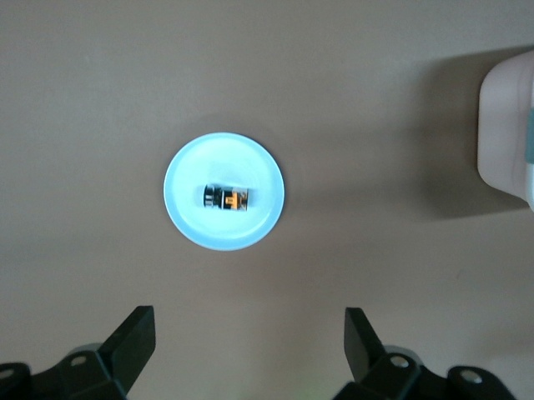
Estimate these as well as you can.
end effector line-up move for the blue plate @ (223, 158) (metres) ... left: 0.062, up: 0.102
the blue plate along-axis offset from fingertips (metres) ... 0.347
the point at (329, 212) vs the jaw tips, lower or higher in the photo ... higher
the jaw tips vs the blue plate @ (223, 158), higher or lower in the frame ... lower
